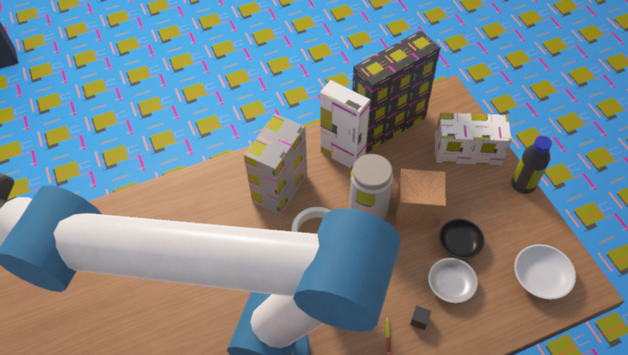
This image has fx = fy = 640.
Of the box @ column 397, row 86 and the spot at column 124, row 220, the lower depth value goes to the spot at column 124, row 220.
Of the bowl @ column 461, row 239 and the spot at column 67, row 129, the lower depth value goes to the bowl @ column 461, row 239.
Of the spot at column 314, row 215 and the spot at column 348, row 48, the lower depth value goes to the spot at column 314, row 215.
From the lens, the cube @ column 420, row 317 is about 107.8 centimetres away.
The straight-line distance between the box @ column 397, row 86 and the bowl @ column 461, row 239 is 30.8 centimetres.
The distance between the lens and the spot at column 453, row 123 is 123.7 centimetres.
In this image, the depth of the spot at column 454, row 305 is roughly 111.8 centimetres.
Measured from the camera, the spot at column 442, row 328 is 109.5 centimetres away.
